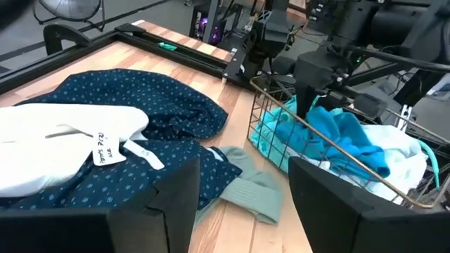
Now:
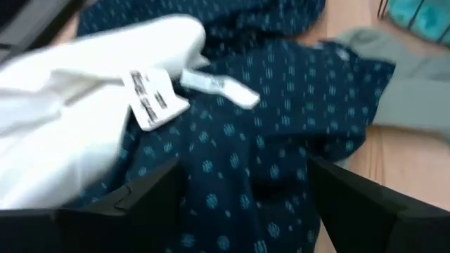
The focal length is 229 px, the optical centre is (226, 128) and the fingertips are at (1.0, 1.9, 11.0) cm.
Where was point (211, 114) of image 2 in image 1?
[137, 166]
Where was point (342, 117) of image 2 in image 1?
[202, 187]
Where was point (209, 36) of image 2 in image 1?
[150, 123]
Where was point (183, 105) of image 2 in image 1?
[122, 158]
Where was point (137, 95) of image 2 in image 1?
[98, 145]
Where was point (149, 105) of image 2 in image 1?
[102, 153]
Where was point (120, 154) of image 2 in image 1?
[78, 174]
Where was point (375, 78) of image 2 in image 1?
[229, 174]
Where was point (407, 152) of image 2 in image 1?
[235, 219]
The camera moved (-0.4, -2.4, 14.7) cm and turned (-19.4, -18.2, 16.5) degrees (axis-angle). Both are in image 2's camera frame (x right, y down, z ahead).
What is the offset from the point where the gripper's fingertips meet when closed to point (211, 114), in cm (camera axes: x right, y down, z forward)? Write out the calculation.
Match in image 1: (137, 166)
Lens distortion: small, but the point shifts too little to triangulate reliably
Depth ~ 12.8 cm
Right of the camera = (x - centre x) * depth / focal length = (211 - 226) * 12.8 / 229 = -0.8 cm
Down from the camera = (y - centre y) * depth / focal length = (114 - 128) * 12.8 / 229 = -0.8 cm
Offset = (right, down, depth) - fingertips = (-0.8, -0.8, 12.8) - (1.0, 1.9, 11.0) = (-1.8, -2.7, 1.8) cm
Between the fingers? no
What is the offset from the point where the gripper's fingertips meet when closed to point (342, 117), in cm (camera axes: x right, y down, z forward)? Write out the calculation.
Match in image 1: (202, 187)
Lens distortion: small
Corrected for the turn = (202, 187) rotated by (19.4, 18.2, -16.5) degrees = (282, 103)
Shift in x = 282 - 342 = -60 px
Pixels from centre = 282 - 226 = 56 px
Depth = (focal length * move right - pixels from centre * move ahead) / shift = (229 * (-0.4) - 56 * 14.7) / (-60) = (-91.6 - 823.2) / (-60) = -914.8 / (-60) = 15.2 cm
Right of the camera = (x - centre x) * depth / focal length = (342 - 226) * 15.2 / 229 = 7.7 cm
Down from the camera = (y - centre y) * depth / focal length = (117 - 128) * 15.2 / 229 = -0.7 cm
Offset = (right, down, depth) - fingertips = (7.7, -0.7, 15.2) - (1.0, 1.9, 11.0) = (6.7, -2.6, 4.2) cm
Between the fingers? no
